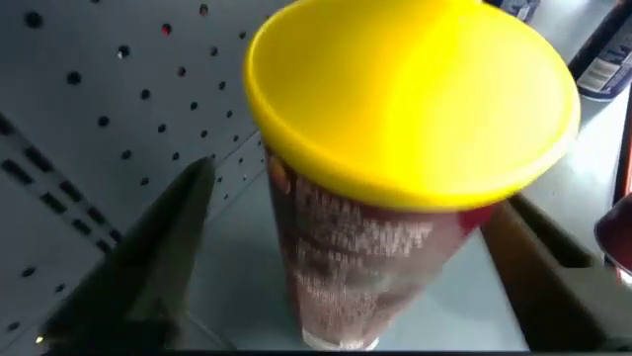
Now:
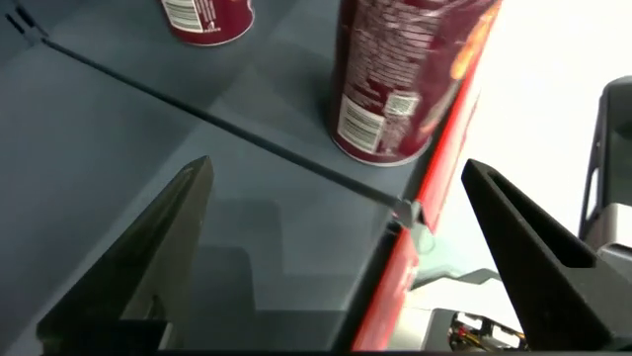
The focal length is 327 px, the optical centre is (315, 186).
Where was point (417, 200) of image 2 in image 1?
out of view
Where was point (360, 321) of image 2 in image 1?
out of view
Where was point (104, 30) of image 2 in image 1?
[212, 277]
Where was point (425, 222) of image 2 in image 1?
out of view
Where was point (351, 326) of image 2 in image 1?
out of view
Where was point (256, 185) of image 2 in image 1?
out of view
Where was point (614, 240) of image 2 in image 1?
out of view
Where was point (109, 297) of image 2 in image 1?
on the gripper
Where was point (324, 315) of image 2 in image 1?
out of view
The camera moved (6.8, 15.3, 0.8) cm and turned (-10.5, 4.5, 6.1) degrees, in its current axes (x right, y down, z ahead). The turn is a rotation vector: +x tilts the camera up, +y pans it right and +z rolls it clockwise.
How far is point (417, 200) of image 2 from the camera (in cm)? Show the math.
Same point in image 1: out of view, so can't triangulate
Depth by eye ≈ 19.1 cm
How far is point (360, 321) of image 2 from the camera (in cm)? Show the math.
Same point in image 1: out of view, so can't triangulate
Depth by eye ≈ 16.3 cm
